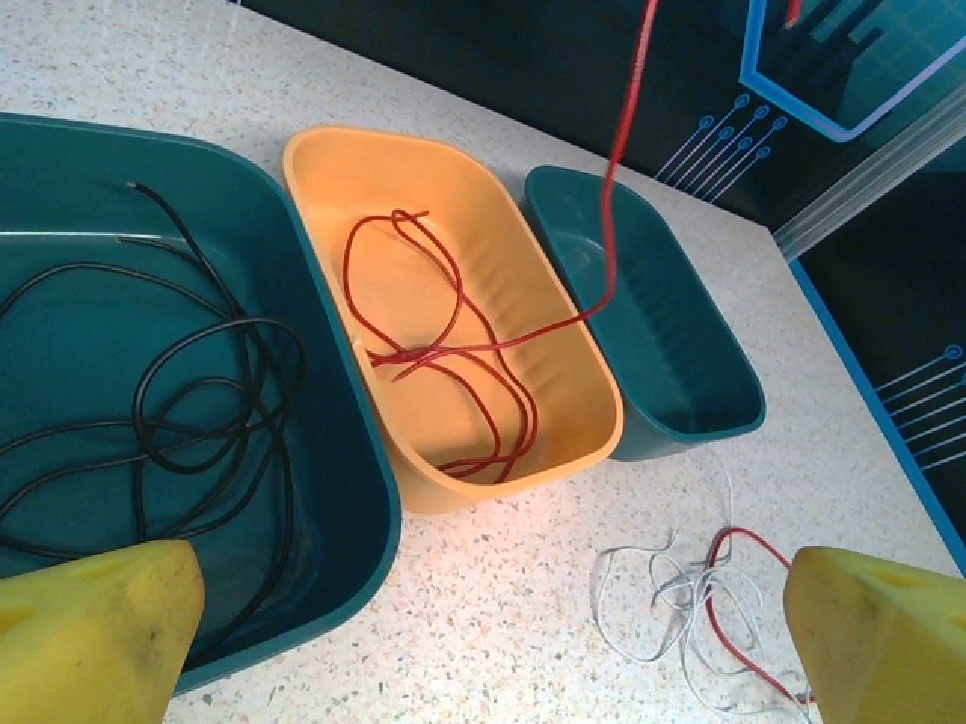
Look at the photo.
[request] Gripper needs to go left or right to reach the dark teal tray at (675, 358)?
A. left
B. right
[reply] B
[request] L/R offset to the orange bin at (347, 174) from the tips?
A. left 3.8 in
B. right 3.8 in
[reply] A
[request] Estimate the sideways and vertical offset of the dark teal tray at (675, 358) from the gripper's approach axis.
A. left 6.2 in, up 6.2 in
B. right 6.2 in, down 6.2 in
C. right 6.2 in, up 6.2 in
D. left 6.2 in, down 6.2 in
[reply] B
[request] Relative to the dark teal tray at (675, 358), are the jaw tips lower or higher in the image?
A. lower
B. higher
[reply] A
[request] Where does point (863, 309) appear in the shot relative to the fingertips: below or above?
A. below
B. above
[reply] B
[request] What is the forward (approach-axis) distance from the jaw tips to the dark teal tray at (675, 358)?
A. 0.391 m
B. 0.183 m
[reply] A
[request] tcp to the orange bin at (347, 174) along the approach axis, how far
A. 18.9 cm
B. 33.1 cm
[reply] B
